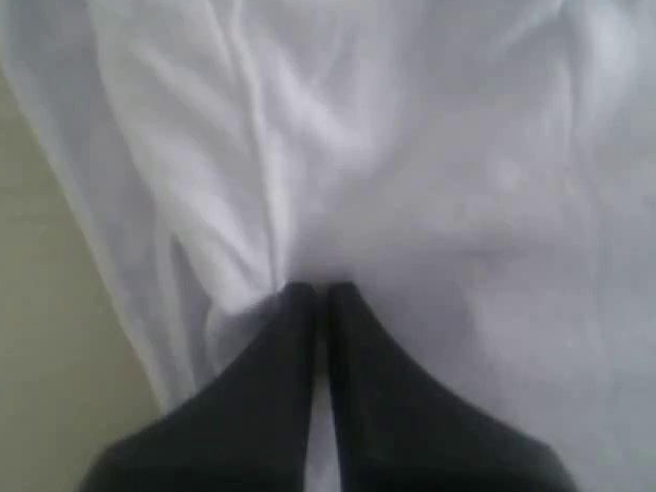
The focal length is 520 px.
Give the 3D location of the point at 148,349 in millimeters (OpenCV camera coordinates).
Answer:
(-45, 26, 132)

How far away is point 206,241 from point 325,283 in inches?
1.32

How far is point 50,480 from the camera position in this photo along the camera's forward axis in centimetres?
13.0

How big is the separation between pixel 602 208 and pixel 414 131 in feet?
0.197

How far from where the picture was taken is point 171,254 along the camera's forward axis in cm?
13.0

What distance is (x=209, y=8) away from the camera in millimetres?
121

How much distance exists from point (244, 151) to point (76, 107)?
4.0cm

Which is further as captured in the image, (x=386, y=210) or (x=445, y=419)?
(x=386, y=210)

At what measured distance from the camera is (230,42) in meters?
0.123

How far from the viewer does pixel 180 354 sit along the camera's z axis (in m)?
0.133

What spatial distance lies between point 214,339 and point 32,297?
0.044m

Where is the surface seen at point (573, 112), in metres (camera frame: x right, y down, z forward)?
(0.068, -0.037, 0.144)

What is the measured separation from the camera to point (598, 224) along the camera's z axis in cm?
15.1

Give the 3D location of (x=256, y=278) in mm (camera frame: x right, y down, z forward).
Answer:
(-18, 8, 133)

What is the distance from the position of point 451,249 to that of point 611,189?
50 mm

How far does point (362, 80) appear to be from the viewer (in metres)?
0.133

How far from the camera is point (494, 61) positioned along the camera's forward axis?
0.140 meters

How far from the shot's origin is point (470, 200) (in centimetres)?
14.2

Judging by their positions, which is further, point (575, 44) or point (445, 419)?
point (575, 44)

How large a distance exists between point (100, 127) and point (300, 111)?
4.8 centimetres
